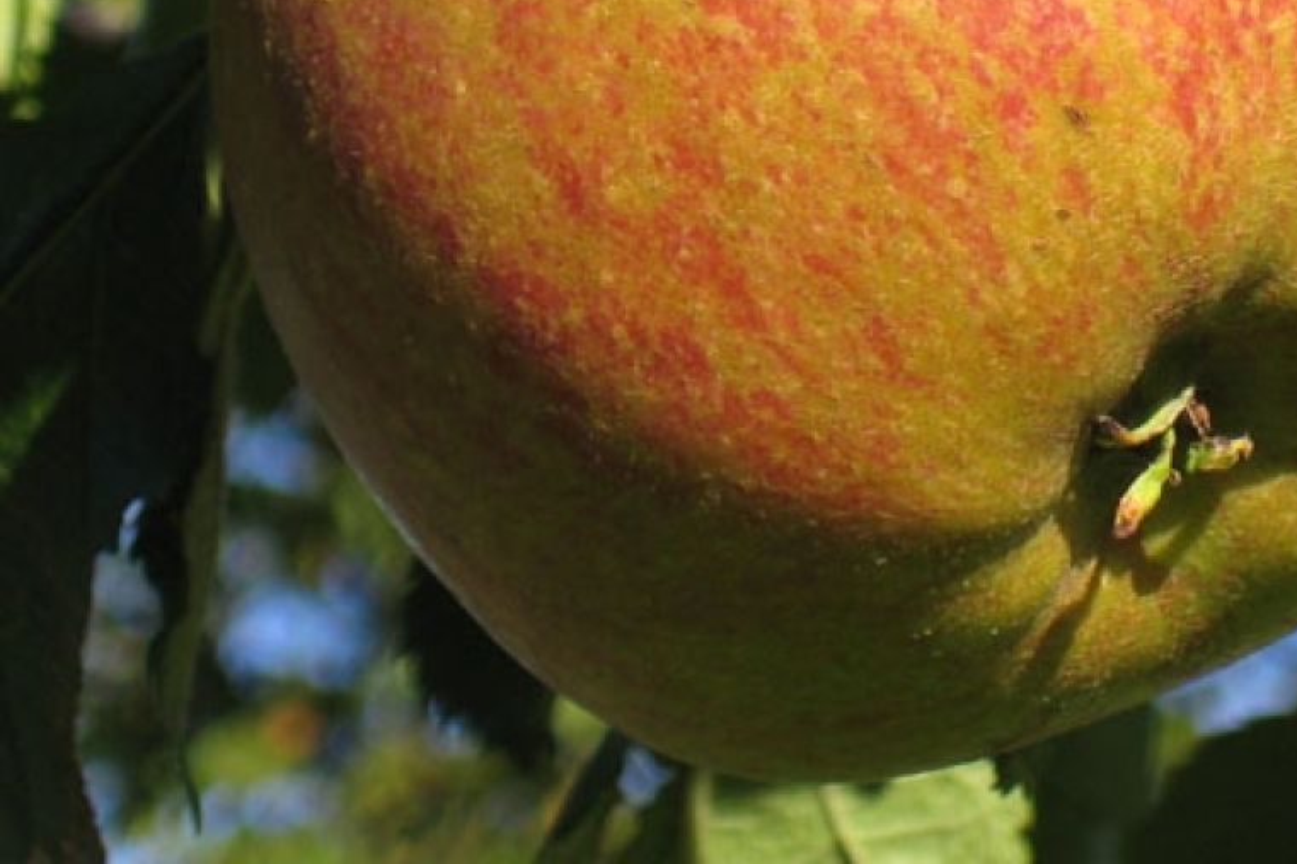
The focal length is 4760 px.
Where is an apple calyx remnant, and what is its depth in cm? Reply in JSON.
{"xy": [1166, 454], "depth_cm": 25.8}
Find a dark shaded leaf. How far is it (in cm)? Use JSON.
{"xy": [474, 673], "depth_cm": 34.3}
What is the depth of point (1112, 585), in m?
0.26
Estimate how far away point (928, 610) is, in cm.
25.4
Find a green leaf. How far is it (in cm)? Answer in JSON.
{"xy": [195, 505], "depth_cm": 31.3}
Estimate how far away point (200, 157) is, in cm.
33.0
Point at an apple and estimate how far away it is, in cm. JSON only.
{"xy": [904, 53], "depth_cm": 24.2}
